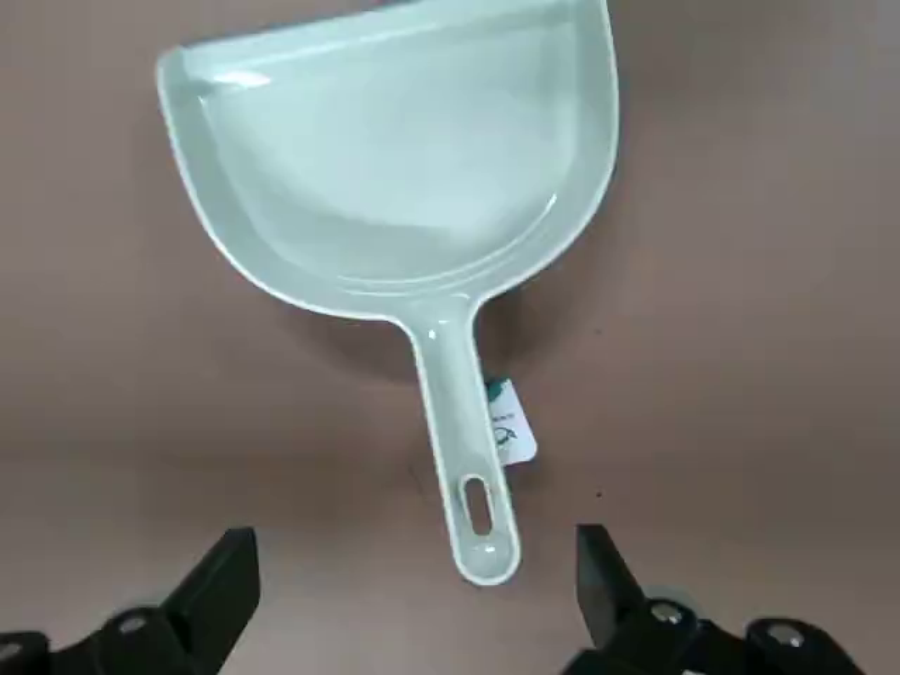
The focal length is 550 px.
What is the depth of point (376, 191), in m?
0.312
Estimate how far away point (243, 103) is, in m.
0.304
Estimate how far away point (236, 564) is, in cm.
12.5
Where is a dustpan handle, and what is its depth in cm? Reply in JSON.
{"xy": [439, 326], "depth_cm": 26.3}
